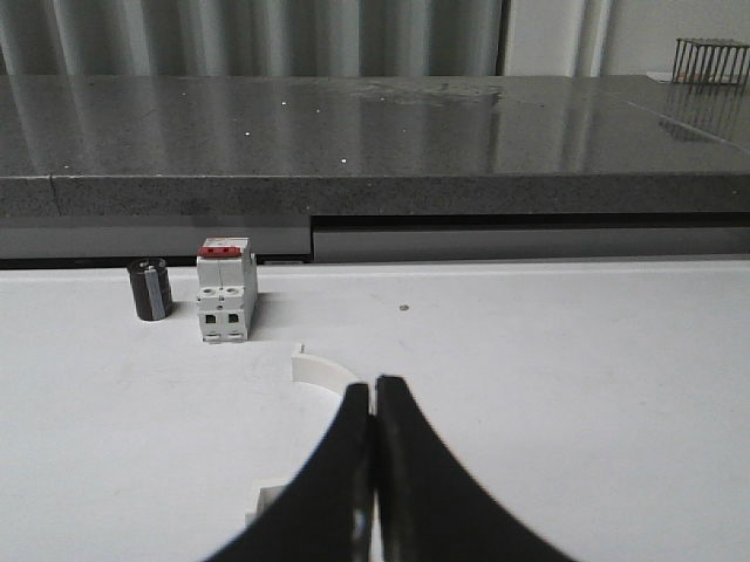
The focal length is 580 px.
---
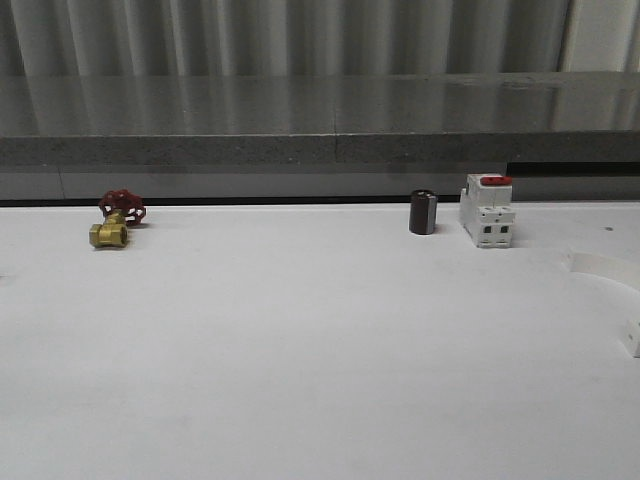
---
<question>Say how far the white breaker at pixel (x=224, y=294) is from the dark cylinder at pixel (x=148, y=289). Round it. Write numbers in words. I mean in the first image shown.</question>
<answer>Eight centimetres</answer>
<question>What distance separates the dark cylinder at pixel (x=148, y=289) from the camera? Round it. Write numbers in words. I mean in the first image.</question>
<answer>Forty-seven centimetres</answer>
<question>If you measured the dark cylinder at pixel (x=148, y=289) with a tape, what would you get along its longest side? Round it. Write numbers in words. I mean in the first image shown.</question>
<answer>Five centimetres</answer>
